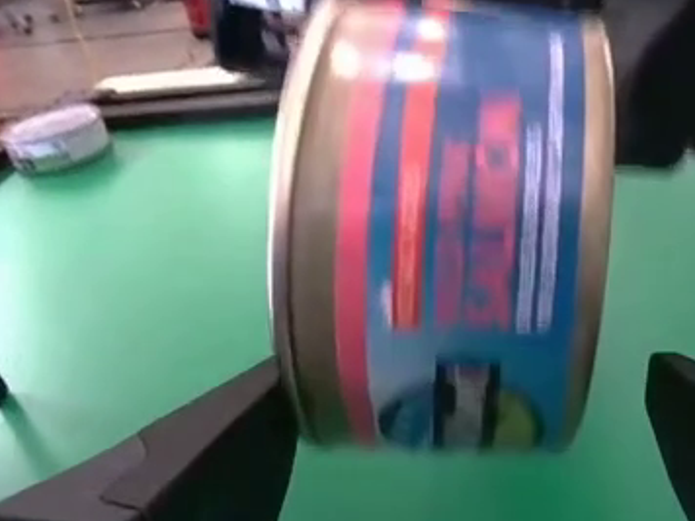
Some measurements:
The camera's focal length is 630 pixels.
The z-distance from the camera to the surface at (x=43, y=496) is 2.5 inches.
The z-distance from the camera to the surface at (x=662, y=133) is 6.2 inches.
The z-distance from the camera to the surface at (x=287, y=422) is 3.8 inches.
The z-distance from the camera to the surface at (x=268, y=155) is 21.6 inches.
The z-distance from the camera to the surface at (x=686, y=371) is 3.5 inches.
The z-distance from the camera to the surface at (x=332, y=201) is 3.4 inches.
